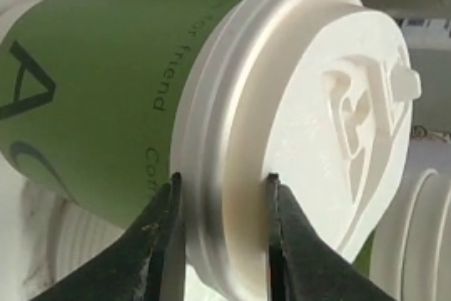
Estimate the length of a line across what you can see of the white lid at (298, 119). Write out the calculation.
Physical size ≈ 7.6 cm
Edge pixels: (205, 281), (364, 8)
Apparent size = √((364 − 205)² + (281 − 8)²) = 316 px
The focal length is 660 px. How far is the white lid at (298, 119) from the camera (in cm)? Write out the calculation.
Distance = focal length × physical size / apparent size = 660 × 7.6 / 316 = 15.9 cm
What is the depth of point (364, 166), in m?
0.191
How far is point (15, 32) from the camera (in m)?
0.199
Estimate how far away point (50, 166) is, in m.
0.189
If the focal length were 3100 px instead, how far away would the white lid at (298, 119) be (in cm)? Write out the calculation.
Distance = focal length × physical size / apparent size = 3100 × 7.6 / 316 = 74.6 cm
